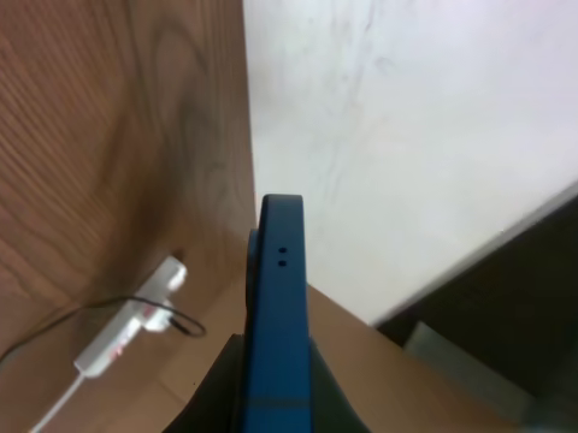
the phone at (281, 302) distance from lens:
0.08 m.
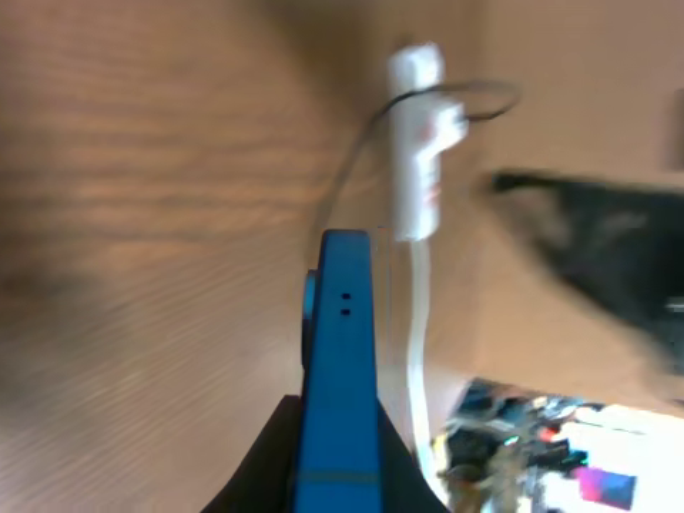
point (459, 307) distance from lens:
0.85 m.
